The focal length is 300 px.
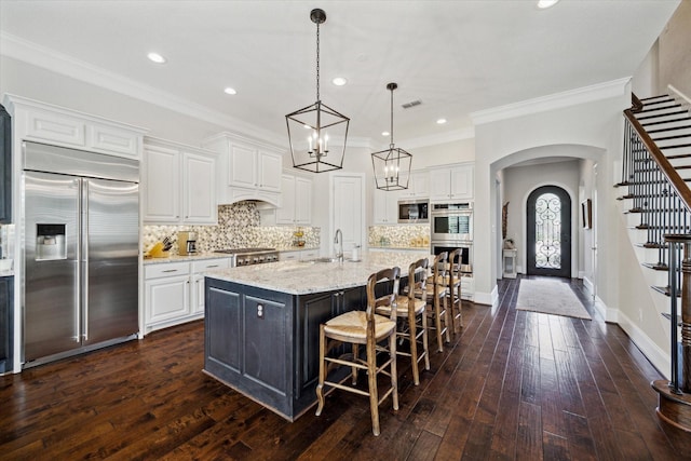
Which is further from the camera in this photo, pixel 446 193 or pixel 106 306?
pixel 446 193

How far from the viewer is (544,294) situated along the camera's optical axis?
5.88m

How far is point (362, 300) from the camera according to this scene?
8.91ft

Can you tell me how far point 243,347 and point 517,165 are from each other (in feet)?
29.3

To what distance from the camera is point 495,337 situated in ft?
11.8

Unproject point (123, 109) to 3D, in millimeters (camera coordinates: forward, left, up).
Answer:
(3969, 2976, 1622)

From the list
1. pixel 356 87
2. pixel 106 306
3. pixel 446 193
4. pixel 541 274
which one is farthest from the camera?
pixel 541 274

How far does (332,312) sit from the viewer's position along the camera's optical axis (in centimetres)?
237

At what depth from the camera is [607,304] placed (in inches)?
167

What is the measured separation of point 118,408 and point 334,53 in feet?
12.6

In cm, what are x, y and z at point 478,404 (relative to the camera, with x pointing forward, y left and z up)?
(224, -101, -132)

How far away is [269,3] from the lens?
262cm

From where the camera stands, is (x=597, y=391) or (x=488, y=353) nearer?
(x=597, y=391)

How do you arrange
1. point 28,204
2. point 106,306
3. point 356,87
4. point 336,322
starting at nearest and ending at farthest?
point 336,322 → point 28,204 → point 106,306 → point 356,87

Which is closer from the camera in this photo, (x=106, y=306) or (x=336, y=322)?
(x=336, y=322)

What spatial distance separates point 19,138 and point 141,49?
4.84 feet

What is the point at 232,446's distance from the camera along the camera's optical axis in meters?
1.81

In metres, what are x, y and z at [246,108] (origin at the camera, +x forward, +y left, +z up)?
(4.83, 1.61, 1.99)

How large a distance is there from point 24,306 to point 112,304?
690 millimetres

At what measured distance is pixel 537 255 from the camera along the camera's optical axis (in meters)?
8.48

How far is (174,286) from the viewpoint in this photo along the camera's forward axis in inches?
153

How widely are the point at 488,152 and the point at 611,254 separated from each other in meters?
2.30

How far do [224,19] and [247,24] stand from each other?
215 mm
